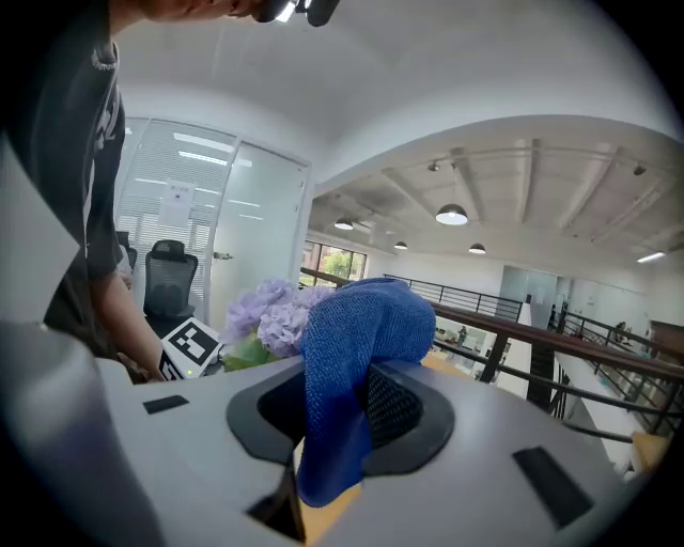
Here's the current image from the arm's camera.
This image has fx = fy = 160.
How much distance separates the camera from pixel (274, 239) (meters)? Roughly is fine. Use a full sentence. Answer: Pixel (274, 239) sits 1.9 meters from the camera.
How far is pixel (302, 174) from me, looking through this camera (meters)? Roughly is fine. Use a full sentence. Answer: The camera is separated from pixel (302, 174) by 1.9 meters.
How far is pixel (264, 232) from where the picture was taken (meters)? Roughly is fine. Use a full sentence. Answer: In camera coordinates, pixel (264, 232) has a depth of 1.8 meters.
Identify whichever of pixel (486, 288) and pixel (279, 201) lies farther from the camera. Use a full sentence. Answer: Given pixel (486, 288) and pixel (279, 201), the farther one from the lens is pixel (486, 288).
How far does pixel (468, 294) lie from the point of view of this shot (meters)? Roughly is fine. Use a full sentence. Answer: The range from the camera to pixel (468, 294) is 5.1 meters.
